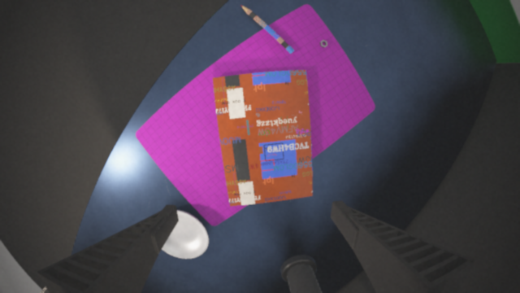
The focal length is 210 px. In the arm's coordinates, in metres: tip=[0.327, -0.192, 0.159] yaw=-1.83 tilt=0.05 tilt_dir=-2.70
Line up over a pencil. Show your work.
Pencil: pixel (268, 29)
Where the gripper would land: (248, 140)
Offset right in the image ≈ 0.038 m
Offset up in the image ≈ 0.198 m
Image right, in the arm's axes = (cos(yaw), sin(yaw)) = (cos(-1.83), sin(-1.83)) = (-0.256, -0.967)
Image up, in the arm's axes = (-sin(yaw), cos(yaw)) = (0.967, -0.256)
Move = offset right × image right + offset up × image up = 0.038 × (-0.256, -0.967) + 0.198 × (0.967, -0.256) = (0.182, -0.087) m
Target = tip + move = (0.327, -0.192) + (0.182, -0.087) = (0.509, -0.279) m
Length of the move = √(0.182² + (-0.087)²) = 0.202 m
Lined up before moving (within 0.02 m)? 0.202 ≥ 0.02, so no
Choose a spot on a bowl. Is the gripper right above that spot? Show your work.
Bowl: pixel (187, 238)
Where the gripper would land: (248, 140)
Offset right in the image ≈ -0.143 m
Offset up in the image ≈ -0.216 m
Image right, in the arm's axes = (cos(yaw), sin(yaw)) = (cos(-1.83), sin(-1.83)) = (-0.256, -0.967)
Image up, in the arm's axes = (-sin(yaw), cos(yaw)) = (0.967, -0.256)
Move = offset right × image right + offset up × image up = -0.143 × (-0.256, -0.967) + (-0.216) × (0.967, -0.256) = (-0.172, 0.194) m
Target = tip + move = (0.327, -0.192) + (-0.172, 0.194) = (0.155, 0.002) m
Length of the move = √((-0.172)² + 0.194²) = 0.259 m
Lined up (within 0.02 m)? 0.259 ≥ 0.02, so no
